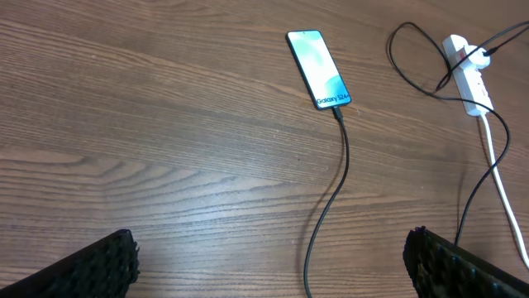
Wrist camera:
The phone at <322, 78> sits 0.422 meters from the gripper's fingertips.
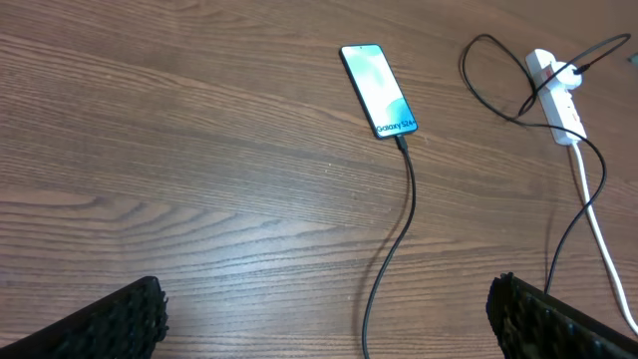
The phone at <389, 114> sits 0.413 meters from the gripper's fingertips.
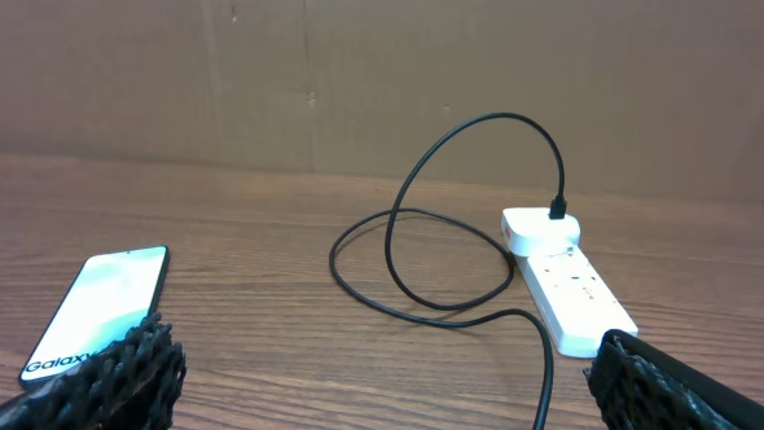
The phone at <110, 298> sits 0.366 meters from the gripper's fingertips.
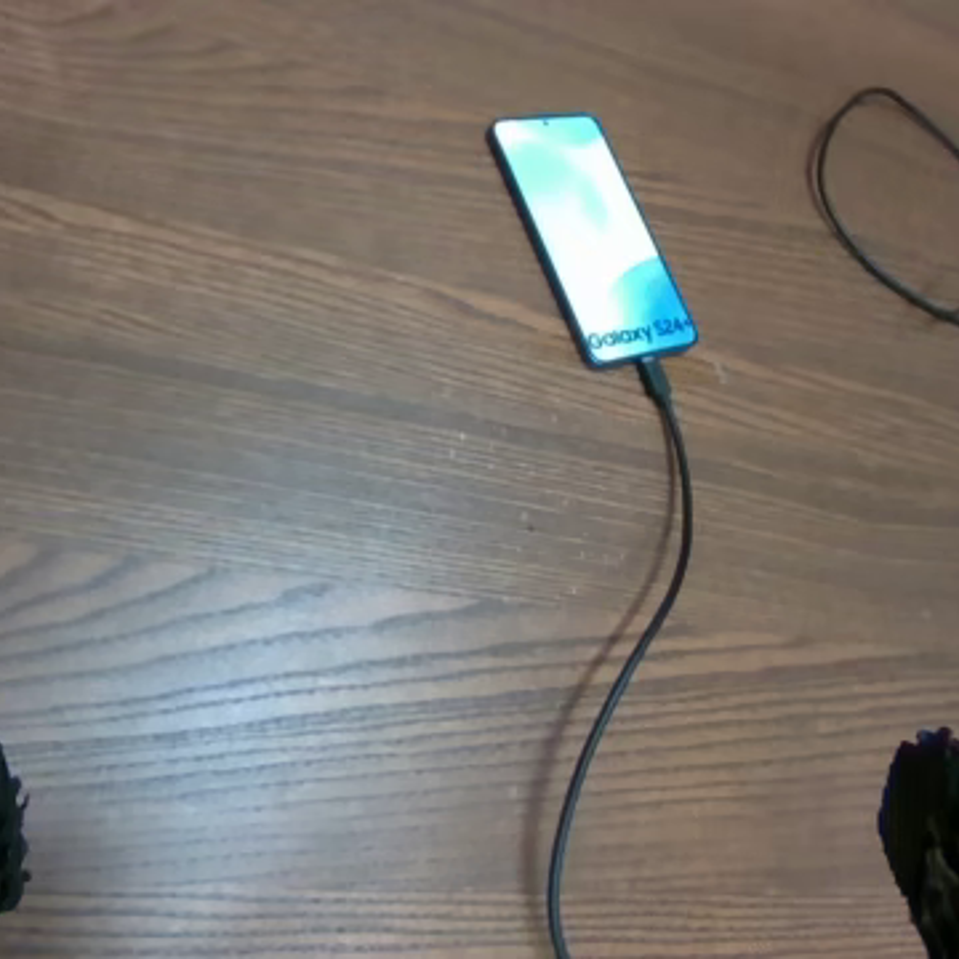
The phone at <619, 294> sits 0.415 meters from the gripper's fingertips.
